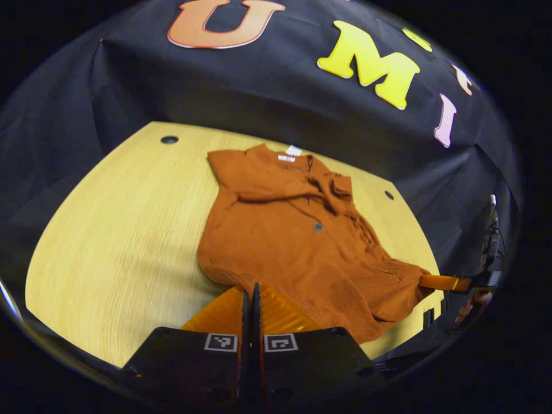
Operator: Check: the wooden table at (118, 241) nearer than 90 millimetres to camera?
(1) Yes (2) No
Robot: (2)
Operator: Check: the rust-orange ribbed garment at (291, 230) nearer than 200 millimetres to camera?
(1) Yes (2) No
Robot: (2)
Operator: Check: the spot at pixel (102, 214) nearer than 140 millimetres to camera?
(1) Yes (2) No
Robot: (2)
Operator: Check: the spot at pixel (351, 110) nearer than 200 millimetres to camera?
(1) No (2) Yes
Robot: (1)
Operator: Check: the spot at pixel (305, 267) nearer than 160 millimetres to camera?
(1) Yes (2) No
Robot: (2)
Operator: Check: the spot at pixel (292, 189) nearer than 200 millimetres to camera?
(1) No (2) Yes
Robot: (1)
